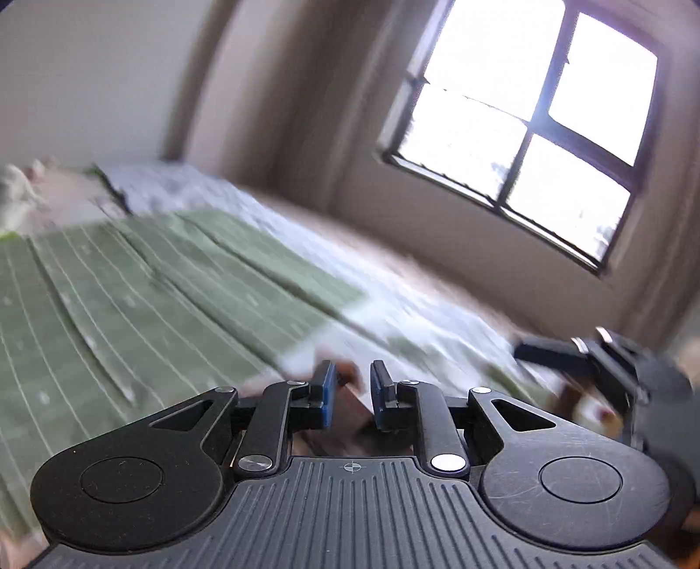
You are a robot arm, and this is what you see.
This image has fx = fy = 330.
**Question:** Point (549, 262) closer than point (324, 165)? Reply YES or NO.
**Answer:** YES

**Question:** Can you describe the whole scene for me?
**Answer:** A dark gripper fills the bottom of a tilted view of a room. Beyond it is a surface spread with a green cloth with pale lines and some whitish material, all rather blurry. A dark-framed window lets in bright light at the upper right.

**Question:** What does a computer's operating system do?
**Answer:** It manages the computer's hardware and lets programs run and share its resources.

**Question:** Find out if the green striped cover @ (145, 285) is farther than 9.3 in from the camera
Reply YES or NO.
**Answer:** YES

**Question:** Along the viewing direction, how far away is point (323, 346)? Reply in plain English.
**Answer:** Seen from the camera, point (323, 346) lies at a depth of 20.0 in.

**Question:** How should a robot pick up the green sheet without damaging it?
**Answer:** Pinch a loose edge or fold gently and lift slowly so the cloth doesn't snag or tear.

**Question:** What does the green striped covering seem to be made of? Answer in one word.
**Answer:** Fabric

